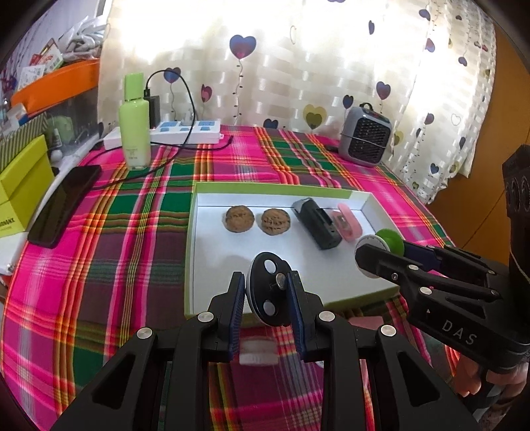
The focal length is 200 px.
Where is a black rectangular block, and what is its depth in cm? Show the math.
Position in the image: (317, 227)
Endpoints: (306, 230), (328, 215)
Size in pixels = sqrt((328 - 306)^2 + (230 - 215)^2) = 27 px
Actual size: about 3.1 cm
Distance = focal length * actual size / size in pixels = 200 * 3.1 / 27 = 23.0 cm
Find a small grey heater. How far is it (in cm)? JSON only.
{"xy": [364, 138], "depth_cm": 37.6}
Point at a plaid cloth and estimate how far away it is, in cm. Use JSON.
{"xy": [99, 265], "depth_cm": 15.3}
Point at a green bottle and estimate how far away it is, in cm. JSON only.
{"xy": [134, 129], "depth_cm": 22.5}
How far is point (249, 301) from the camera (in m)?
0.11
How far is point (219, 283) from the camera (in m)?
0.17
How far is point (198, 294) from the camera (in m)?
0.16
